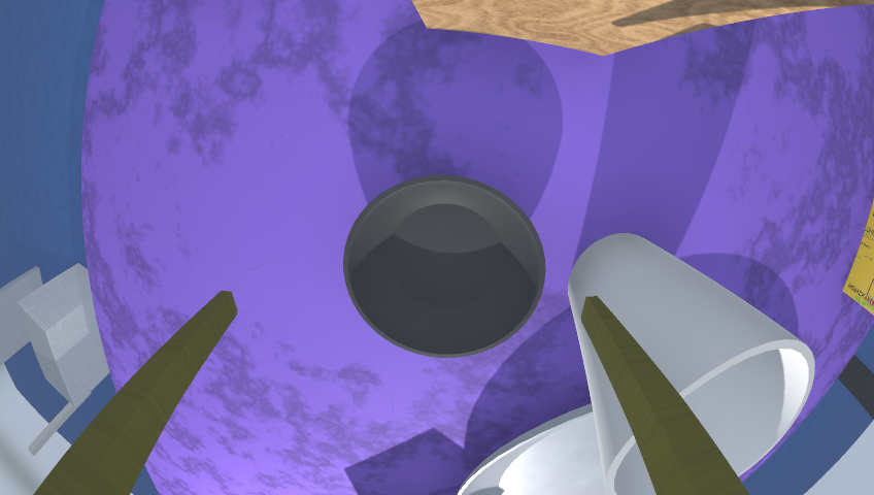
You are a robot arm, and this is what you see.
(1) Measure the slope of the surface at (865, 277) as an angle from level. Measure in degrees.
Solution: 90
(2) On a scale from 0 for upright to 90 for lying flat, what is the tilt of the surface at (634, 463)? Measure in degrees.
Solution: 6
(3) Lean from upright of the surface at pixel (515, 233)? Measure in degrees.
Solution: 42
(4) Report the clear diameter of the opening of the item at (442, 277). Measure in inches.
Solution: 3.4
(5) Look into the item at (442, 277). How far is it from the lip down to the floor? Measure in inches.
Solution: 0.8
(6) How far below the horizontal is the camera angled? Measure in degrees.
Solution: 67
